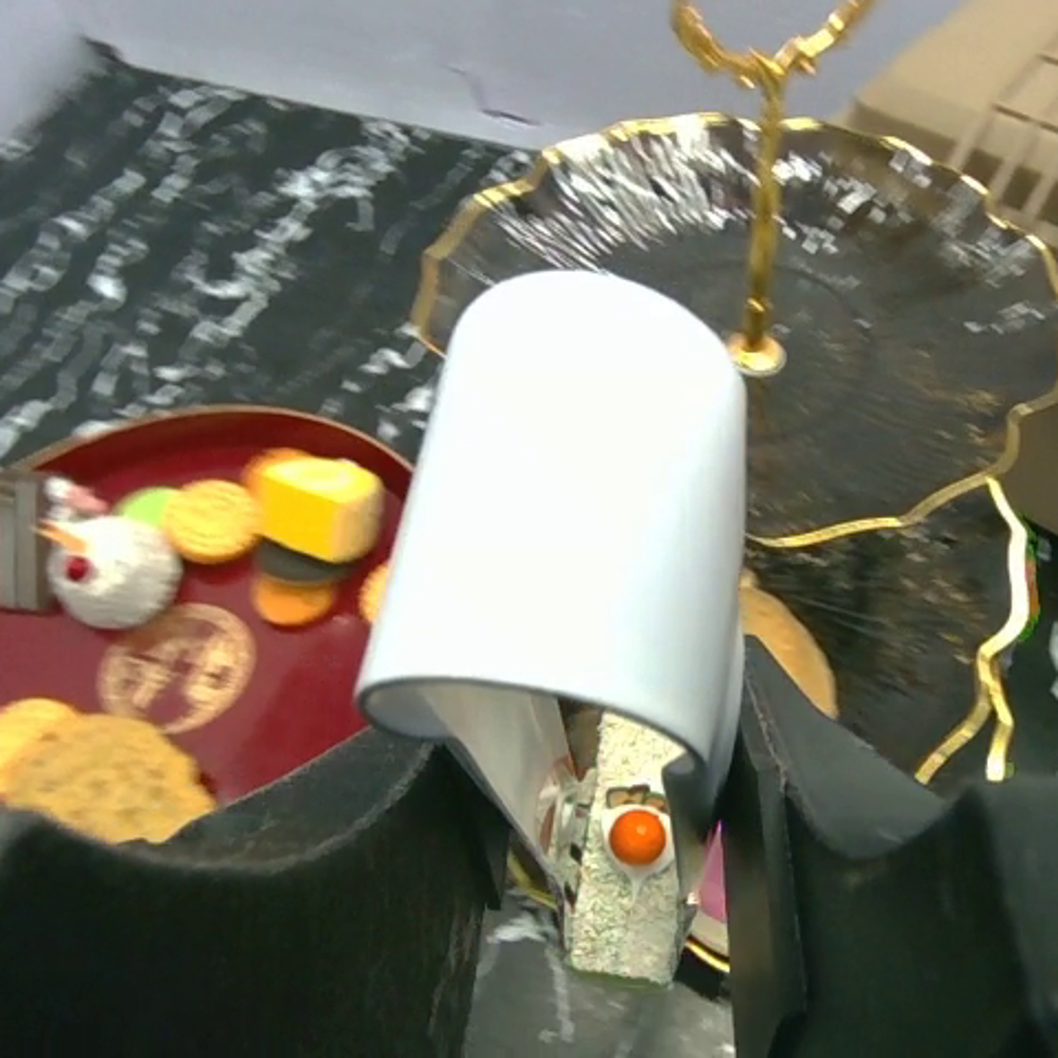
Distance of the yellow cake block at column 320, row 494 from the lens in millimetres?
Around 465 mm.
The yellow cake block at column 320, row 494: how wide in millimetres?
Around 60 mm.
